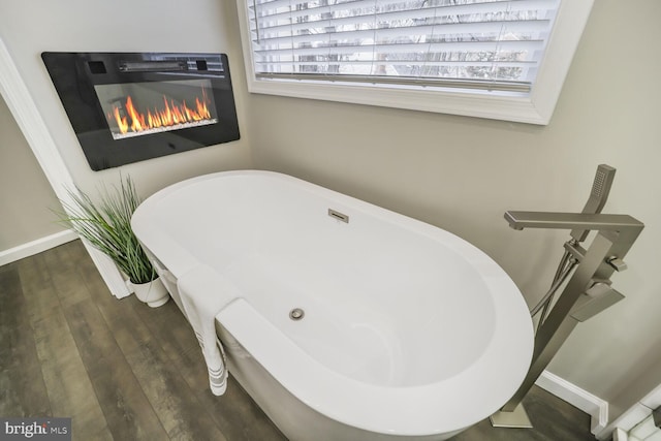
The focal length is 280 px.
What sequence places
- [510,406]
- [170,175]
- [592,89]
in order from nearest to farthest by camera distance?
1. [592,89]
2. [510,406]
3. [170,175]

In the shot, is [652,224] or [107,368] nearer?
[652,224]

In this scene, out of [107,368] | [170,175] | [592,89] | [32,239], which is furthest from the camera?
[32,239]

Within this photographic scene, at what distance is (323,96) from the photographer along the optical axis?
4.53ft

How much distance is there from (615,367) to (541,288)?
1.19ft

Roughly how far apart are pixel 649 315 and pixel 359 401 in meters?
1.01

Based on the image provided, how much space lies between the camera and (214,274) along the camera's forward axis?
896 millimetres

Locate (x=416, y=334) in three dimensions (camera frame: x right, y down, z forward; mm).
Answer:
(345, 455, 1119)

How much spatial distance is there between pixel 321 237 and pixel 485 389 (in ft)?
3.29

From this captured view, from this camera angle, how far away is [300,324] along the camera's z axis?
1.36 meters

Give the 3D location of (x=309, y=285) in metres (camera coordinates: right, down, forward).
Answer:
(-0.12, 0.36, 1.54)

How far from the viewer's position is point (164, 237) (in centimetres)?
110

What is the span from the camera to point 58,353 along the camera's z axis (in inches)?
55.1

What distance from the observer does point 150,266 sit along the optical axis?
1565 millimetres

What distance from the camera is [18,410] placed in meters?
1.17

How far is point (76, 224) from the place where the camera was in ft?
4.74

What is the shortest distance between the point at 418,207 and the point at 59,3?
5.77 feet

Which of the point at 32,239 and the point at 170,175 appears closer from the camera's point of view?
the point at 170,175

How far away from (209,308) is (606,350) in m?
1.37

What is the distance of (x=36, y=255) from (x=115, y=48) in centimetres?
174

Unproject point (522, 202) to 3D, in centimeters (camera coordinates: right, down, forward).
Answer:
(69, -6, 101)

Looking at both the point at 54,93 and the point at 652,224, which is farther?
the point at 54,93

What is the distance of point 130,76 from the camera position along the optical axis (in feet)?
4.71
